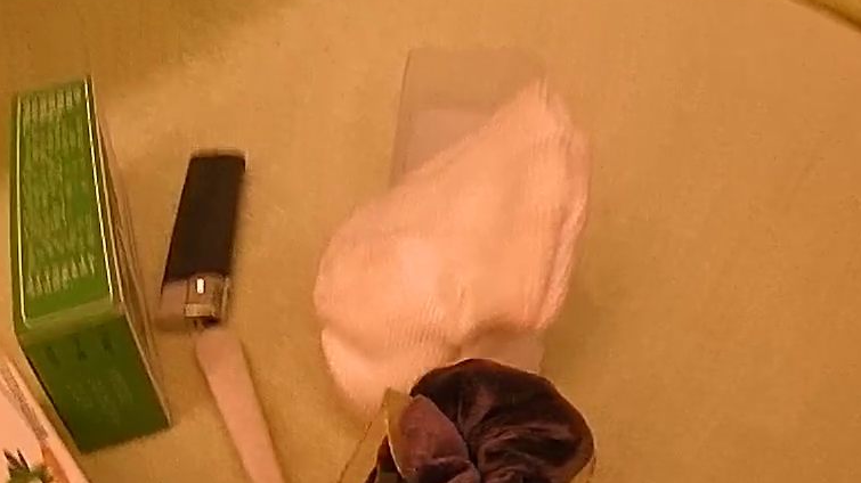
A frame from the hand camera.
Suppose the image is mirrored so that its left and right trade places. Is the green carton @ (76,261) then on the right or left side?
right
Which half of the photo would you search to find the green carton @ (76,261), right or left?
left
